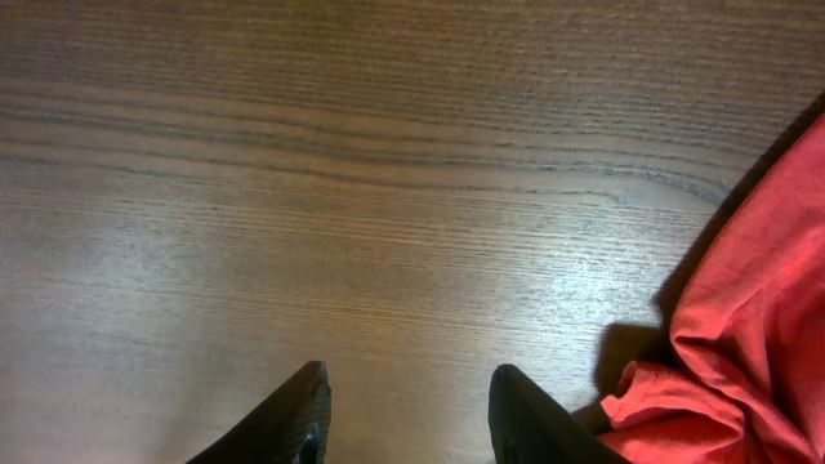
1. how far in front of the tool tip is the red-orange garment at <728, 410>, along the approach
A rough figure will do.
7 cm
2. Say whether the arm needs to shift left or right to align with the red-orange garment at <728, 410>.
right
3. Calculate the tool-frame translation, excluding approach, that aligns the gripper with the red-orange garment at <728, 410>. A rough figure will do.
right: 15 cm; down: 8 cm
